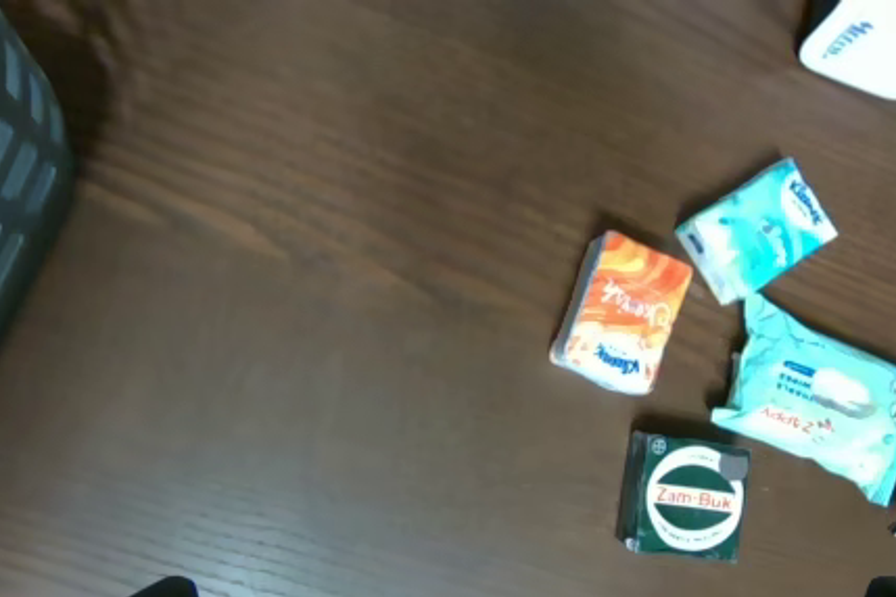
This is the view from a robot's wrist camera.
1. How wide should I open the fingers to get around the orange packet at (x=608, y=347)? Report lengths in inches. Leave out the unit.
2.2
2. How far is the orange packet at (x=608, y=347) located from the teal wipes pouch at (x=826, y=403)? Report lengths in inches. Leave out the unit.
5.0
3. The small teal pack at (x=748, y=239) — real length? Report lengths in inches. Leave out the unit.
3.0
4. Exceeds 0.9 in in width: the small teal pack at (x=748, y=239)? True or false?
true
